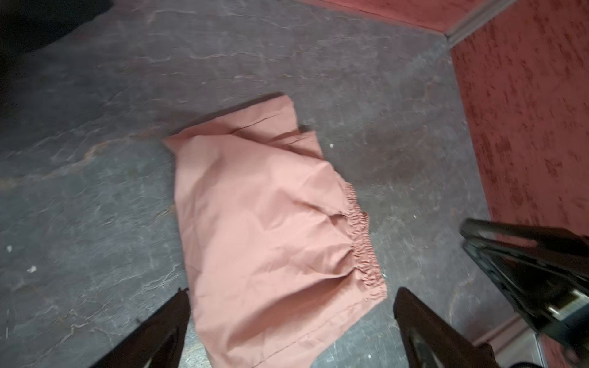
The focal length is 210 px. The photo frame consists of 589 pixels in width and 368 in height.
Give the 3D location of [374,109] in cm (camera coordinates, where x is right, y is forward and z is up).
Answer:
(17.7, 44.6, 14.8)

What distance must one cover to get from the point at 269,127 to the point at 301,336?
279 mm

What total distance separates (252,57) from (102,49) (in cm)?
20.5

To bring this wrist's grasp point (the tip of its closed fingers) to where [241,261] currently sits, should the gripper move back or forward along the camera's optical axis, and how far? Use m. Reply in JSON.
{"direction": "forward", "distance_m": 0.164}

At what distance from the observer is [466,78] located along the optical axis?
619 millimetres

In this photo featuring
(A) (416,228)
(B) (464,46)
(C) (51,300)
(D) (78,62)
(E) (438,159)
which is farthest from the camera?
(B) (464,46)

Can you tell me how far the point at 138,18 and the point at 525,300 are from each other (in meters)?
0.543

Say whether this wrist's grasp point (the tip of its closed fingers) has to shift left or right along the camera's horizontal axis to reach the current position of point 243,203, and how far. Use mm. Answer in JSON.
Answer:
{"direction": "left", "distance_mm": 60}

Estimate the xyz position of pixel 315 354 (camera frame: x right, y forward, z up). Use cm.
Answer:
(3.1, 27.9, -21.6)

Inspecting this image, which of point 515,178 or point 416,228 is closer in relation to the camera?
point 416,228

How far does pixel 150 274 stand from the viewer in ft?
0.851

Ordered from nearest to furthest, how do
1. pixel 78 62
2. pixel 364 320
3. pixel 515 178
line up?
pixel 78 62 < pixel 364 320 < pixel 515 178

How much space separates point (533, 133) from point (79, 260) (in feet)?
2.947

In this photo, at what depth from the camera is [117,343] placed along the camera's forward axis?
238mm

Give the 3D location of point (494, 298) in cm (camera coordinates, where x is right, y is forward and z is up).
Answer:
(48.4, 49.6, -26.0)

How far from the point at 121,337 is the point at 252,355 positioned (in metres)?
0.153

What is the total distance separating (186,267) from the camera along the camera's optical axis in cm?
25.2

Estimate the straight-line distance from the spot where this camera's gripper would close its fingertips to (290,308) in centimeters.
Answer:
21.2

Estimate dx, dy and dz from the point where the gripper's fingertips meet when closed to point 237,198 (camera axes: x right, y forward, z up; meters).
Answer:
(-0.066, 0.160, 0.033)

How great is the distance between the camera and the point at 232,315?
0.827ft

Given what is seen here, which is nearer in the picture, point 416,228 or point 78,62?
point 78,62

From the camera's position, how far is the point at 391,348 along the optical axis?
0.370 metres

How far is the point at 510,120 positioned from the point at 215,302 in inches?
30.67

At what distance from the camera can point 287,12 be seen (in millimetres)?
401

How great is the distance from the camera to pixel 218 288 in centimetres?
24.5

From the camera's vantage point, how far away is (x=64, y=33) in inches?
8.08

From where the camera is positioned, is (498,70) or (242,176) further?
(498,70)
